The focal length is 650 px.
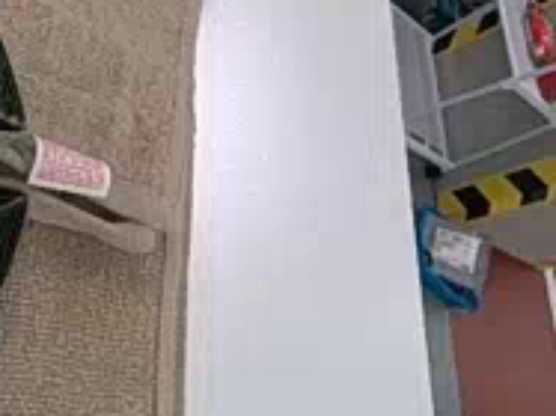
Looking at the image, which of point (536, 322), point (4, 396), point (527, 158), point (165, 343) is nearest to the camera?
point (4, 396)

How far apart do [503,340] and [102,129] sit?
2.300m

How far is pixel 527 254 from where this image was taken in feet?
8.442

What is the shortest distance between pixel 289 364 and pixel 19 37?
183 millimetres

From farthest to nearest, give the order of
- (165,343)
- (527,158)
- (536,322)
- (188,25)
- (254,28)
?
(536,322) > (527,158) > (254,28) > (188,25) > (165,343)

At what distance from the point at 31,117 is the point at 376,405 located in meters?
0.220

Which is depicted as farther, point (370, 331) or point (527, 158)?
point (527, 158)

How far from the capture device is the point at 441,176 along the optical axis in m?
2.234

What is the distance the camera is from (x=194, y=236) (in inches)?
11.09

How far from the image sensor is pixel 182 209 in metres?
0.271

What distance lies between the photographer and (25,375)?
215mm

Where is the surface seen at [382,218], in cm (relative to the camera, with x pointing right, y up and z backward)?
(6.1, -0.6, -39.2)

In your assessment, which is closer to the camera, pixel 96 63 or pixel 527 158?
pixel 96 63

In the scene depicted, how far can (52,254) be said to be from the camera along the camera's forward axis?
9.06 inches

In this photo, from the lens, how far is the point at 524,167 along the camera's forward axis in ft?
6.670

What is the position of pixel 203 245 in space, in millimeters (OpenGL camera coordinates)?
(-33, -16, -284)

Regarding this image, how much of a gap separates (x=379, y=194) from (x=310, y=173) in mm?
61

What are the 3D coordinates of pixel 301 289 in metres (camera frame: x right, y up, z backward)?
(0.011, -0.039, -0.322)

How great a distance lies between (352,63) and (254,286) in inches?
7.36

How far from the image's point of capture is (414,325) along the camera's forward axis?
15.15 inches

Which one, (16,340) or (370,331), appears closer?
(16,340)

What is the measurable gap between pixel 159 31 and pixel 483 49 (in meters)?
2.150

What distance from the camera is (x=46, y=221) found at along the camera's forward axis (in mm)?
224
